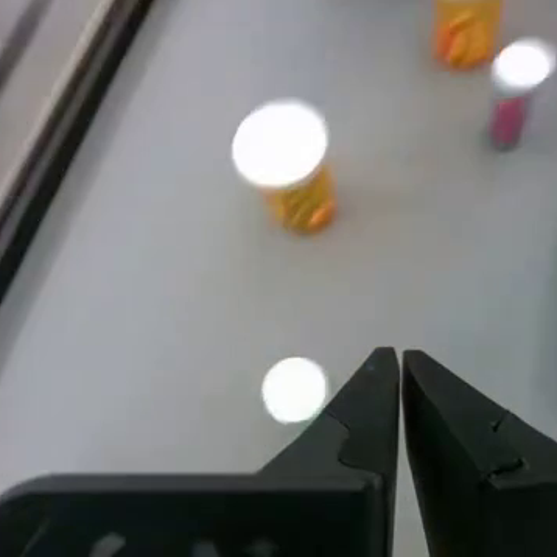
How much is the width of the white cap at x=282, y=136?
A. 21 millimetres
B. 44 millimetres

B

